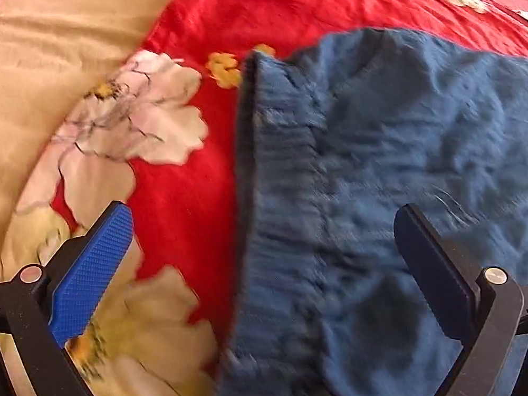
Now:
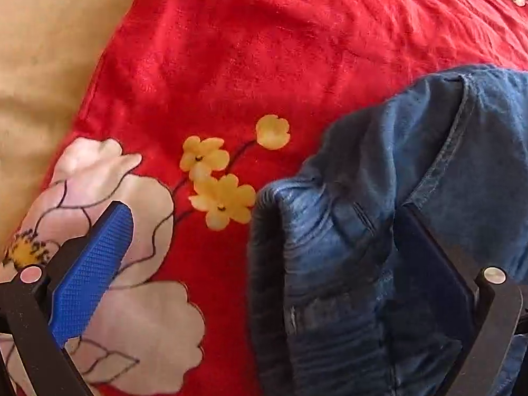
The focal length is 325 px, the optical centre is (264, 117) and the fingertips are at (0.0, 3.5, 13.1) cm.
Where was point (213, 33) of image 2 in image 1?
[234, 1]
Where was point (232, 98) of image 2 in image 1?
[242, 35]
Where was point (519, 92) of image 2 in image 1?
[443, 50]
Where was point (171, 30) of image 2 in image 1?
out of view
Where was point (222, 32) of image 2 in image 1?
[239, 1]
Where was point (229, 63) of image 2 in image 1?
[242, 17]
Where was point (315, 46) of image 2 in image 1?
[295, 13]
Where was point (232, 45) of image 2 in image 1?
[244, 8]
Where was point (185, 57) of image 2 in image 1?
[216, 12]
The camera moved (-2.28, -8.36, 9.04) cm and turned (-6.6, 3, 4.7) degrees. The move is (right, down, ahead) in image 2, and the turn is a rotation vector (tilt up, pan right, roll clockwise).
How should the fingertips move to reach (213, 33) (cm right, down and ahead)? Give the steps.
Same point in image 1: (234, 1)
Lens distortion: too large to triangulate
Depth ≈ 16.2 cm
Right of the camera = (x - centre x) * depth / focal length = (213 - 264) * 16.2 / 325 = -2.5 cm
Down from the camera = (y - centre y) * depth / focal length = (33 - 117) * 16.2 / 325 = -4.2 cm
Offset = (right, down, depth) - fingertips = (-2.5, -4.2, 16.2) - (0.0, 3.5, 13.1) = (-2.5, -7.7, 3.1) cm
Between the fingers? no
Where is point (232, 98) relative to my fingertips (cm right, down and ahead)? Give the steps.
Same point in image 1: (242, 35)
Lens distortion: small
Without the rotation = (242, 35) rotated by (6.6, -3, -4.7) degrees = (215, -4)
Disparity in y = -4 - 98 = -102 px
Pixels from centre = -4 - 117 = -121 px
Depth = (focal length * move down - pixels from centre * move ahead) / disparity = (325 * (-8.36) - (-121) * 9.04) / (-102) = (-2717 - (-1093.84)) / (-102) = -1623.16 / (-102) = 15.9 cm
Right of the camera = (x - centre x) * depth / focal length = (232 - 264) * 15.9 / 325 = -1.6 cm
Down from the camera = (y - centre y) * depth / focal length = (98 - 117) * 15.9 / 325 = -0.9 cm
Offset = (right, down, depth) - fingertips = (-1.6, -0.9, 15.9) - (0.0, 3.5, 13.1) = (-1.6, -4.4, 2.8) cm
Between the fingers? no
